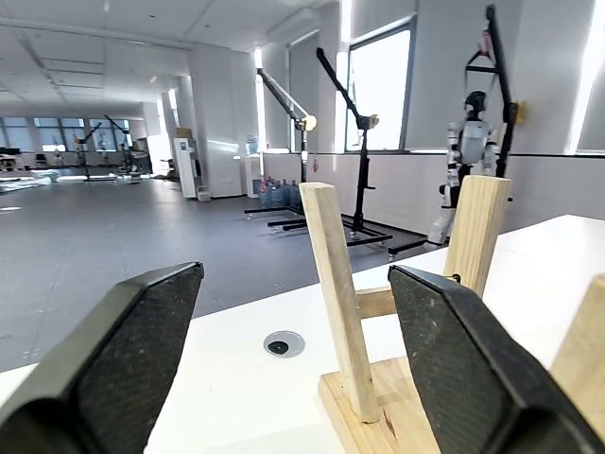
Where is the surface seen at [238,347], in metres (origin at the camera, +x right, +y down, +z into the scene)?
(-0.085, 0.133, 0.385)

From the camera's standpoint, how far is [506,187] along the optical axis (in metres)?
0.203

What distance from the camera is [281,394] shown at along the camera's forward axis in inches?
12.30

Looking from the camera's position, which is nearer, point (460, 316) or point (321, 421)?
point (460, 316)

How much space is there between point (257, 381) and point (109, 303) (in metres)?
0.304

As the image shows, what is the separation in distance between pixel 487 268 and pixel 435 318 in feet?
0.595

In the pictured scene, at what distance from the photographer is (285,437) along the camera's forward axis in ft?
0.869

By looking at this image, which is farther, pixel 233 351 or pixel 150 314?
pixel 233 351

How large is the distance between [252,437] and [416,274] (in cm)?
25.9

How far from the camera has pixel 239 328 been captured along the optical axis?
1.388 feet

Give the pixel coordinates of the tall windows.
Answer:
(380,91)

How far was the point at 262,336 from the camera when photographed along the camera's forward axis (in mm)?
408

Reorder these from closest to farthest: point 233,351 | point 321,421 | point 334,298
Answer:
point 334,298 < point 321,421 < point 233,351

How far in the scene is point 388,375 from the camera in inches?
11.69

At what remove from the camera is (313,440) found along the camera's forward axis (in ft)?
0.857

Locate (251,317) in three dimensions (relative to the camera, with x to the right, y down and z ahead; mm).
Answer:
(-79, 109, 450)

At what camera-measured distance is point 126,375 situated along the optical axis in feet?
0.198

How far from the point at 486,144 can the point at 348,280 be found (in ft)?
7.513
